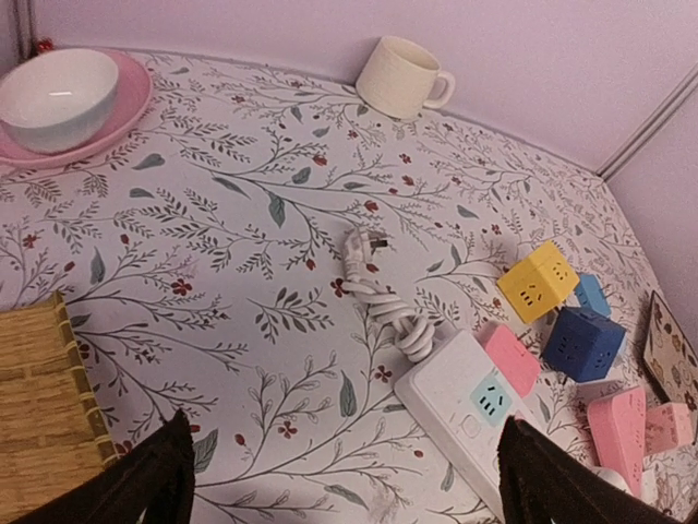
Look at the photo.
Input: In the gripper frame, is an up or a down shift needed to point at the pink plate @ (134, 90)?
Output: Up
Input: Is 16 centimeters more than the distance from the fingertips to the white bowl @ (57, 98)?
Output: No
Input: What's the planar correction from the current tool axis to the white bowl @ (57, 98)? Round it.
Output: 0.28 meters left, 0.11 meters up
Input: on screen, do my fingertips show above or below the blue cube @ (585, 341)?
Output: Below
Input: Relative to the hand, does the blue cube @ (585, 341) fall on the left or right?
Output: Right
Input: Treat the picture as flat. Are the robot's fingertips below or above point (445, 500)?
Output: Above
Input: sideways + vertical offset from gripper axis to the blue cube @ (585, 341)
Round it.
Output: 0.23 meters right, 0.12 meters down
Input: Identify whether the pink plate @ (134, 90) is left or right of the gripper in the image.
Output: Left
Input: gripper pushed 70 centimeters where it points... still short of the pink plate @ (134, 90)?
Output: No
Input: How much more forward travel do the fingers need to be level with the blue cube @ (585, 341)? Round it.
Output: 0.18 meters
